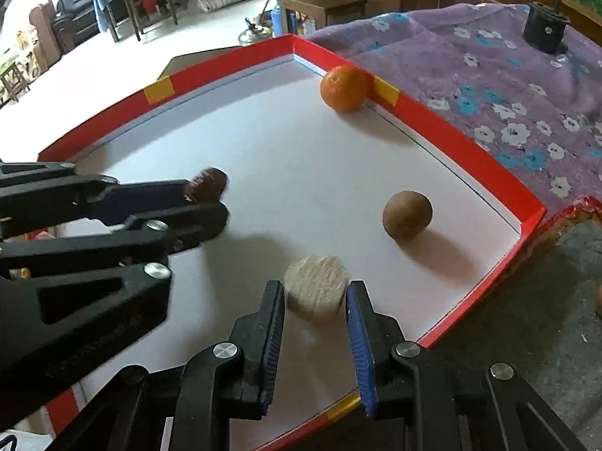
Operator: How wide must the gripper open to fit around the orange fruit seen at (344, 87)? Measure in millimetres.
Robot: 34 millimetres wide.
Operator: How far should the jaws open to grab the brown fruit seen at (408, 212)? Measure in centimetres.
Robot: I'd put it at 2.6 centimetres.
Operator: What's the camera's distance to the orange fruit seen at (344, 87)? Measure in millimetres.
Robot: The depth is 202 millimetres.
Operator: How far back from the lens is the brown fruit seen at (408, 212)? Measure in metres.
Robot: The brown fruit seen at (408, 212) sits about 0.143 metres away.
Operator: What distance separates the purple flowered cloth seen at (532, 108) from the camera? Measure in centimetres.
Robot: I'd say 22.5 centimetres.
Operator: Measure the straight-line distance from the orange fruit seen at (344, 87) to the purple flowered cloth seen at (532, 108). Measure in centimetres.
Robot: Roughly 18.6 centimetres in a straight line.
